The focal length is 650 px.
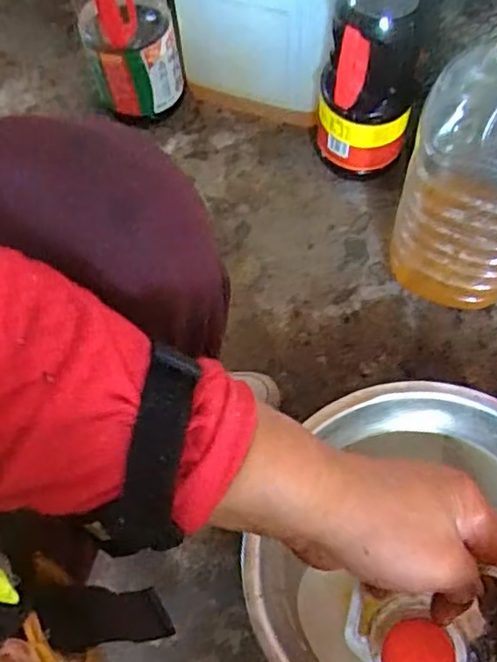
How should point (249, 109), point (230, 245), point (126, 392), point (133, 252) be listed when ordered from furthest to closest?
point (249, 109)
point (230, 245)
point (133, 252)
point (126, 392)

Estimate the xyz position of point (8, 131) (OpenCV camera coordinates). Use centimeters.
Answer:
(-10.7, -8.8, 31.5)

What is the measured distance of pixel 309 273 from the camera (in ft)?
2.723

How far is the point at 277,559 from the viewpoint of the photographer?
60.3 cm

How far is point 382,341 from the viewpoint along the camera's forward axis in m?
0.768

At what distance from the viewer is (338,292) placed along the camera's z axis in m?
0.809

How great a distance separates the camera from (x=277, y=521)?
0.270 metres

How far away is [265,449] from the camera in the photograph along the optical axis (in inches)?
10.37

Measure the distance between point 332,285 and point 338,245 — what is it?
2.59 inches

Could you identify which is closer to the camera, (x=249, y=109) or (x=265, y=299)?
(x=265, y=299)

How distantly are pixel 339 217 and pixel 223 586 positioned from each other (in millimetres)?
489

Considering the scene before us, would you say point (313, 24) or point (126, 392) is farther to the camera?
point (313, 24)

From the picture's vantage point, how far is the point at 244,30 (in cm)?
84.7

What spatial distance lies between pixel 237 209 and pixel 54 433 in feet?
2.220

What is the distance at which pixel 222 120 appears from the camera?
958mm

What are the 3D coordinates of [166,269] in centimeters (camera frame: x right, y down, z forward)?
(-3.9, -2.9, 32.2)

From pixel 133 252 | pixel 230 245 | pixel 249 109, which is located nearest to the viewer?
pixel 133 252

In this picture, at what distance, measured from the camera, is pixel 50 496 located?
0.849ft

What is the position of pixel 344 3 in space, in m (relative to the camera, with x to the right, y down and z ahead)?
(0.109, -0.364, 0.765)

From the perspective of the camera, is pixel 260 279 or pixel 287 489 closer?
pixel 287 489

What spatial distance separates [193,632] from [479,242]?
48.7 cm

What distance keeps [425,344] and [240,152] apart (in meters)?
0.378

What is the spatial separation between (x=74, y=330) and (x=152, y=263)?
0.244 feet
